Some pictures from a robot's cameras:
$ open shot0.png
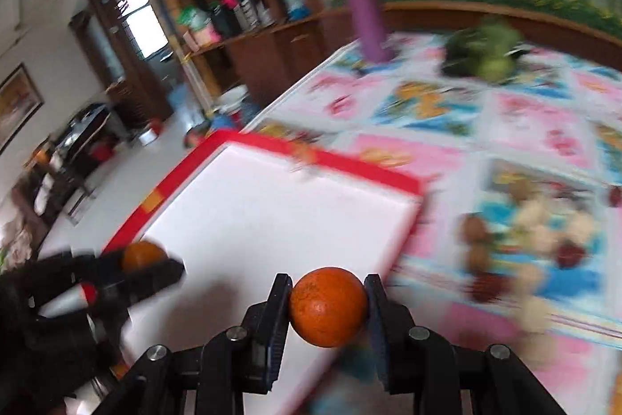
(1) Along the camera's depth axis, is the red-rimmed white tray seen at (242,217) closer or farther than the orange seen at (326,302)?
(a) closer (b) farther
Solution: b
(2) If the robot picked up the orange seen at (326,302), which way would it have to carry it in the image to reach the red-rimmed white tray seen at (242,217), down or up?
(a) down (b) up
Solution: b
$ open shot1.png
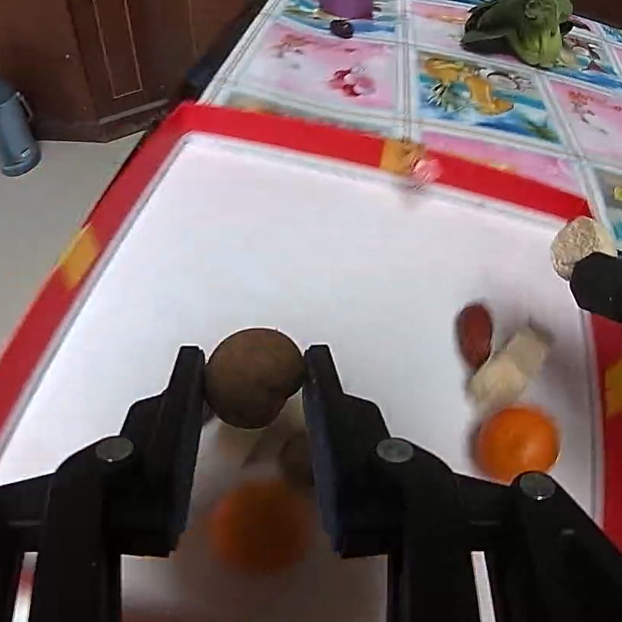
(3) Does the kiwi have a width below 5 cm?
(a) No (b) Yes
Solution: b
